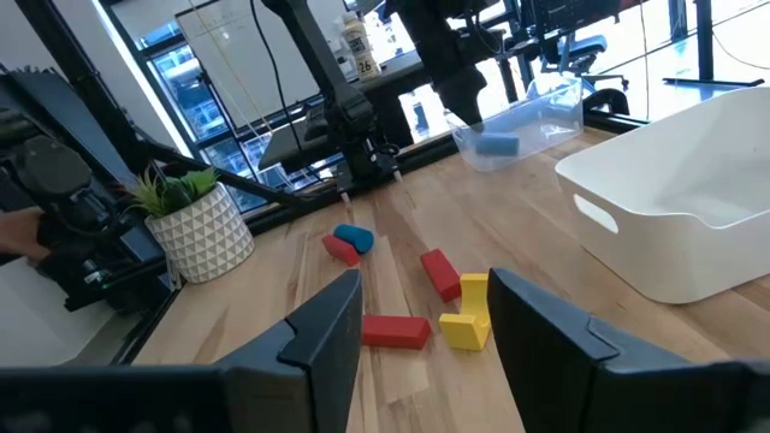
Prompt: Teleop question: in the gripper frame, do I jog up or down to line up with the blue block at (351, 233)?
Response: down

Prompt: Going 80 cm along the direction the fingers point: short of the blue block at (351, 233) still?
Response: no

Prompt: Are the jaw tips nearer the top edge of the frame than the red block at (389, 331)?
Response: yes

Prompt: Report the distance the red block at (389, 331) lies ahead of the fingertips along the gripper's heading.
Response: 19.3 cm

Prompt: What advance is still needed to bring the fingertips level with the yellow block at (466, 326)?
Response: 15.6 cm

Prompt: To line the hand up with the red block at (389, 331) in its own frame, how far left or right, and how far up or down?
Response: left: 1.4 cm and down: 16.1 cm

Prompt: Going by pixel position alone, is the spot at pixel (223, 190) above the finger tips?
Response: yes

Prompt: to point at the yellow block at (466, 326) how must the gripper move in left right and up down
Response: right: 4.6 cm and down: 12.8 cm

